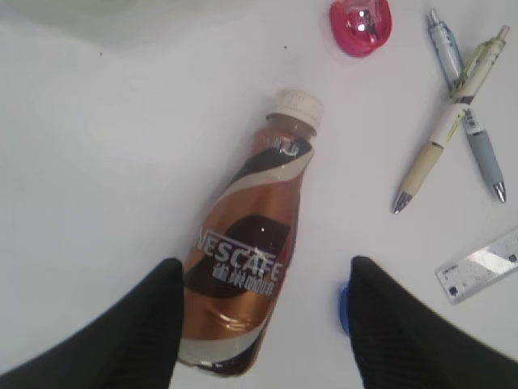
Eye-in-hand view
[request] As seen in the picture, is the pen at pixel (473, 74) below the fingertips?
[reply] no
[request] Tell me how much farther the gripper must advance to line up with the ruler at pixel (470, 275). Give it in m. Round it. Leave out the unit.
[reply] 0.15
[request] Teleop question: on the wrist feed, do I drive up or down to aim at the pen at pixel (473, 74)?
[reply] up
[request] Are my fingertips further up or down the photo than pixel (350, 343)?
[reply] up
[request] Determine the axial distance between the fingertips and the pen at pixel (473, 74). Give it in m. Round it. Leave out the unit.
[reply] 0.18
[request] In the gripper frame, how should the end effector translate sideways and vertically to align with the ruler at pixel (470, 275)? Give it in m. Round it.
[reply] right 0.15, down 0.09
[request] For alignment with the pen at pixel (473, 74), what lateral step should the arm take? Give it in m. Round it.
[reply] right 0.14
